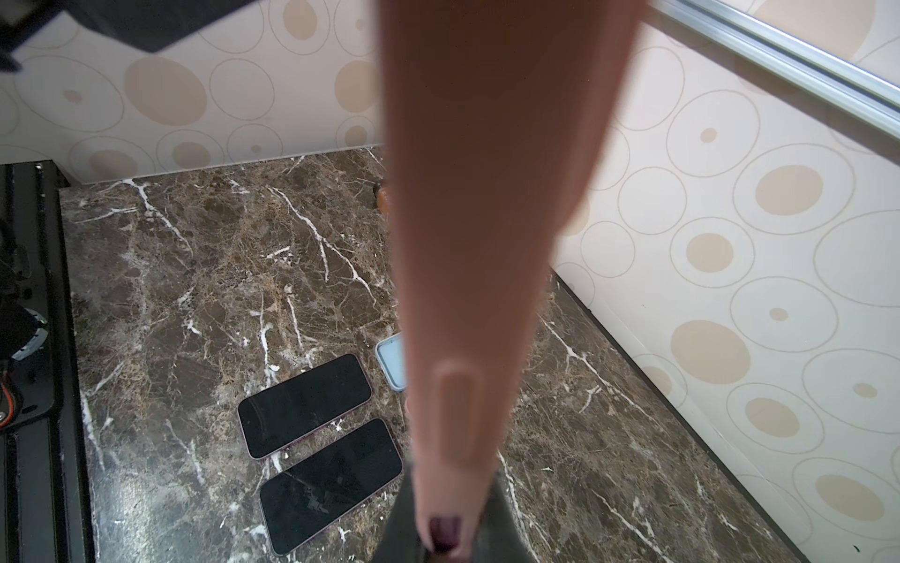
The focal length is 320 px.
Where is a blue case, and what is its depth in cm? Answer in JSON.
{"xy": [389, 348], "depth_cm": 47.0}
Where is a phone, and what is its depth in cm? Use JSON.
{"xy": [323, 487], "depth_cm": 35.4}
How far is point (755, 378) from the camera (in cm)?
47.8
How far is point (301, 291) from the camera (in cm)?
48.8
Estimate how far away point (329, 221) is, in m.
0.585
